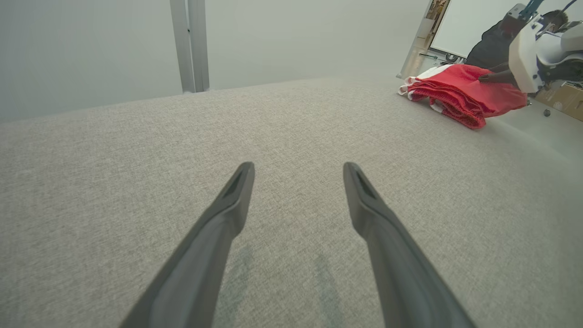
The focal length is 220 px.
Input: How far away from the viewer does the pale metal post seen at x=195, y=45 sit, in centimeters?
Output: From where the picture was taken, the pale metal post seen at x=195, y=45 is about 55.1 cm away.
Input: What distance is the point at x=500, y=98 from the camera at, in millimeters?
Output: The point at x=500, y=98 is at a depth of 342 mm.
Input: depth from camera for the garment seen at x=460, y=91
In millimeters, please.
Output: In camera coordinates, the garment seen at x=460, y=91 has a depth of 355 mm.
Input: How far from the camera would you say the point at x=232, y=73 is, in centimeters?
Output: The point at x=232, y=73 has a depth from the camera of 65.3 cm.
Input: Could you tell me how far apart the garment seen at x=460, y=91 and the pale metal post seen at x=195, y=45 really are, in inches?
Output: Going straight from the garment seen at x=460, y=91 to the pale metal post seen at x=195, y=45 covers 22.7 in.
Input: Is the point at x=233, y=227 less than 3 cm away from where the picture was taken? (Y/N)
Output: N
